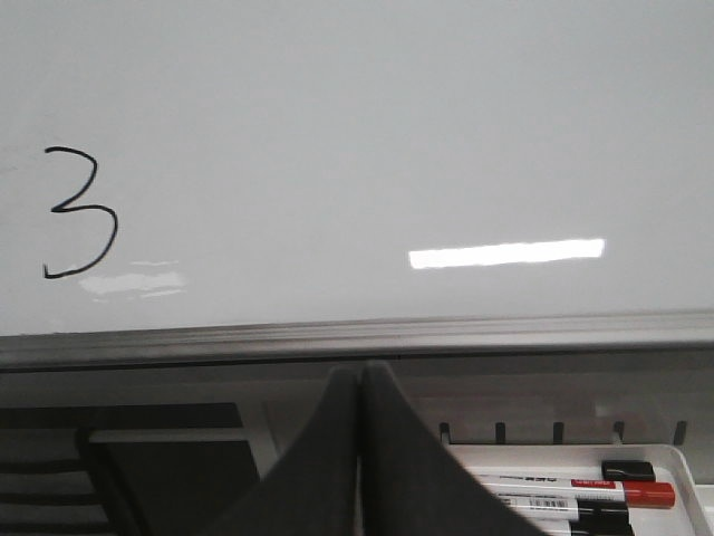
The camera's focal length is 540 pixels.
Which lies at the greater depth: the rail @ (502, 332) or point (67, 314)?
Point (67, 314)
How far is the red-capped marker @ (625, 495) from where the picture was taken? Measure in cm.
36.7 cm
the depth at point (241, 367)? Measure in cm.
34.3 cm
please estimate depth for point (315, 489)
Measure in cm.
7.1 cm
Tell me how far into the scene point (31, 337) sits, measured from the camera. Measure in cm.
36.1 cm
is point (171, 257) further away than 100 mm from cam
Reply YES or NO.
YES
